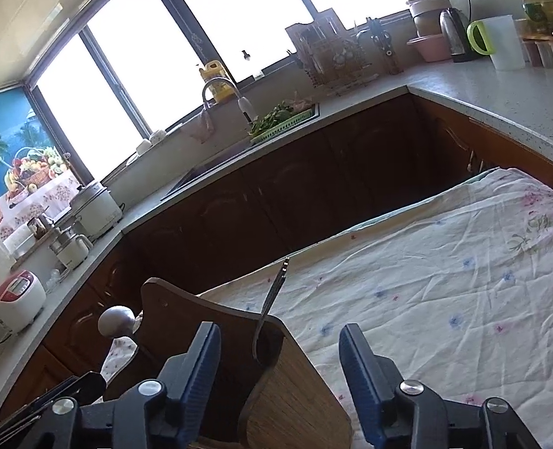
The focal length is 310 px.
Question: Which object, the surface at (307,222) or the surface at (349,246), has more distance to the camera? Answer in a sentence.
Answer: For the surface at (307,222) versus the surface at (349,246), the deeper object is the surface at (307,222).

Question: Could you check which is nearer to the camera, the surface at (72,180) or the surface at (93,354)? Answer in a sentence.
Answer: In the depth comparison of the surface at (72,180) and the surface at (93,354), the closer one is the surface at (93,354).

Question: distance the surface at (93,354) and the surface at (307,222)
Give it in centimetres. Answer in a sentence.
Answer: The actual distance between the surface at (93,354) and the surface at (307,222) is close to 104.9 cm.

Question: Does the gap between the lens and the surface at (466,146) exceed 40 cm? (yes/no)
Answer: yes

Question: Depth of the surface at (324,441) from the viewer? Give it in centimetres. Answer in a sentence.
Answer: The distance between the lens and the surface at (324,441) is 16.1 cm.

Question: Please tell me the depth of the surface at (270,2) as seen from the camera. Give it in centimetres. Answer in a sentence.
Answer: From the lens, the surface at (270,2) is about 144.3 cm away.

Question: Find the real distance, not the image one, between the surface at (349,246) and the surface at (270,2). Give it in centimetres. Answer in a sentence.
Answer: In the real scene, the surface at (349,246) and the surface at (270,2) are separated by 168.3 cm, point to point.

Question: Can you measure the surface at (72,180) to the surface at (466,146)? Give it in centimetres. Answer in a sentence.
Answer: As the crow flies, the surface at (72,180) to the surface at (466,146) is 243.5 cm.

